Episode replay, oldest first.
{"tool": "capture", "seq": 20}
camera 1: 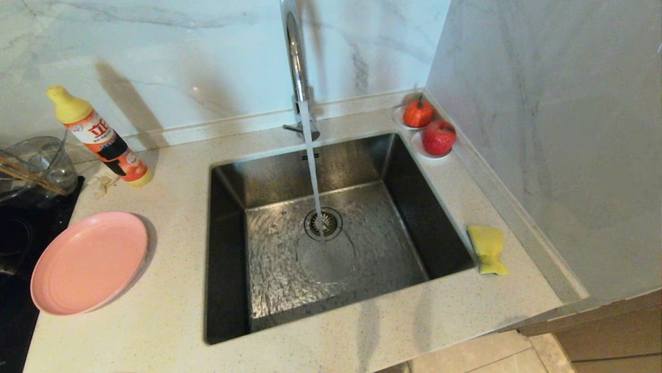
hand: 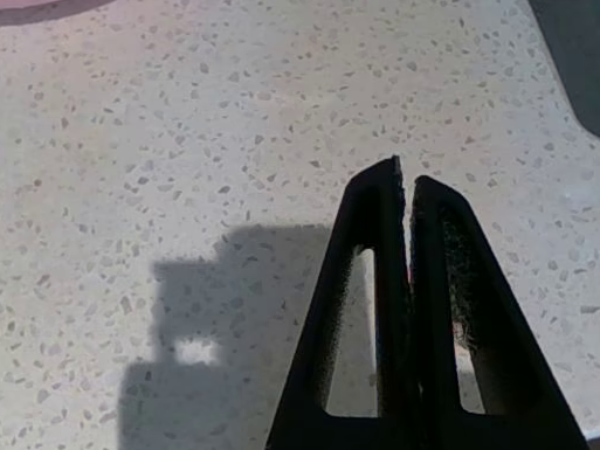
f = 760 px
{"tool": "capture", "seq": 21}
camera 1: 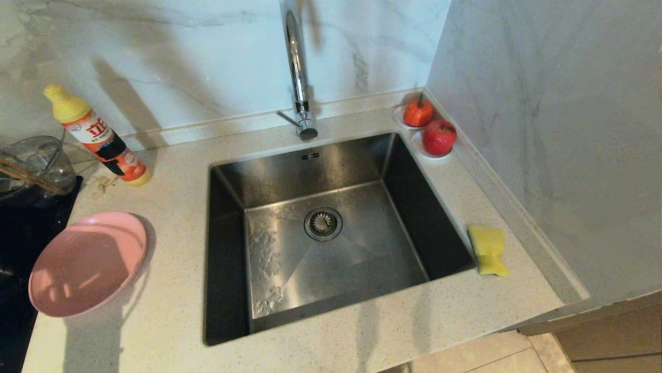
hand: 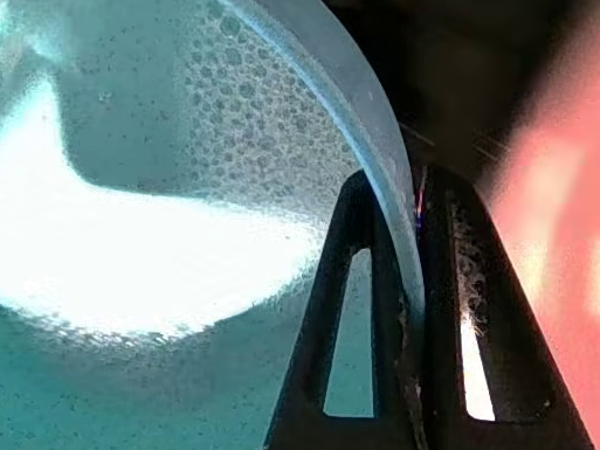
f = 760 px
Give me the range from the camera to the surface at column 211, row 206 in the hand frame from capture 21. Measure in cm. about 17.3 cm
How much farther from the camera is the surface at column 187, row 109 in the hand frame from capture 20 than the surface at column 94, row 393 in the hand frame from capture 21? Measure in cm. 12.0 cm
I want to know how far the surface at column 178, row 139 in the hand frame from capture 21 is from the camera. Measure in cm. about 16.9 cm
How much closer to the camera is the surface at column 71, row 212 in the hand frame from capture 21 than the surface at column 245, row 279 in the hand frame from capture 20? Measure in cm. 10.0 cm
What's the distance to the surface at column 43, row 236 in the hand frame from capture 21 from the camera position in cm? about 18.0 cm
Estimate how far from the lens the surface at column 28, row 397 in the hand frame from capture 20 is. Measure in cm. about 26.3 cm
